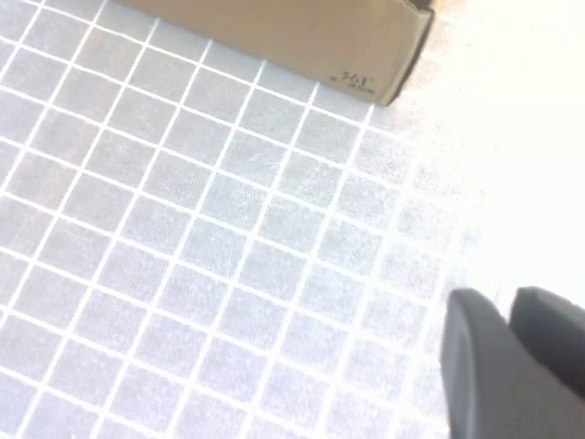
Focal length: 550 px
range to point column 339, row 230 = 425 mm
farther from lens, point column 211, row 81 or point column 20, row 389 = Point column 211, row 81
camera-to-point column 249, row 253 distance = 419 mm
